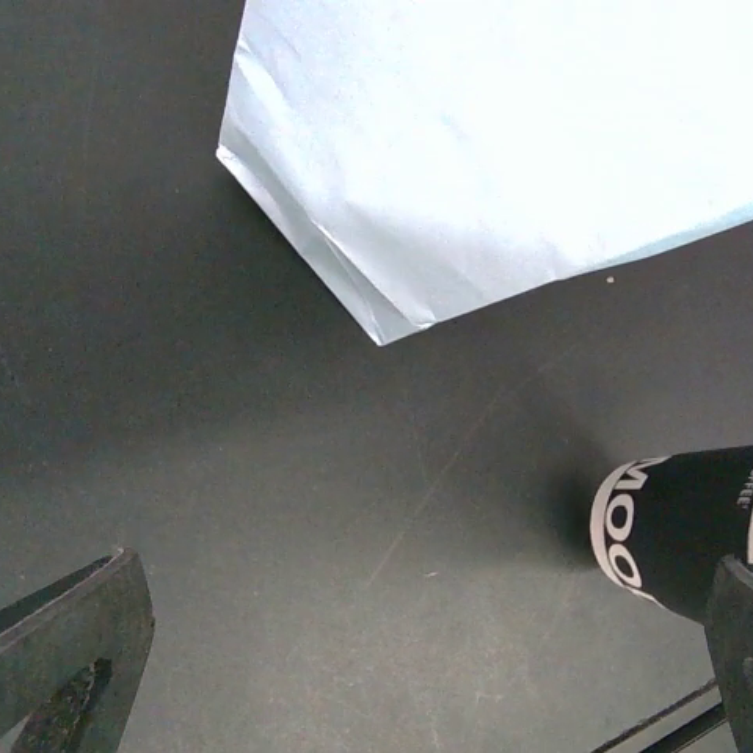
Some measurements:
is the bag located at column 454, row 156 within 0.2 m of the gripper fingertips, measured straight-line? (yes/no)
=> yes
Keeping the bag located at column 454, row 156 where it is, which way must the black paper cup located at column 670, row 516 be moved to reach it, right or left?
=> left
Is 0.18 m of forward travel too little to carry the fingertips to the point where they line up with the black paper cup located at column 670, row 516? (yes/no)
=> no
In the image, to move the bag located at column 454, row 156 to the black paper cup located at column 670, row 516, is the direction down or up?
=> down
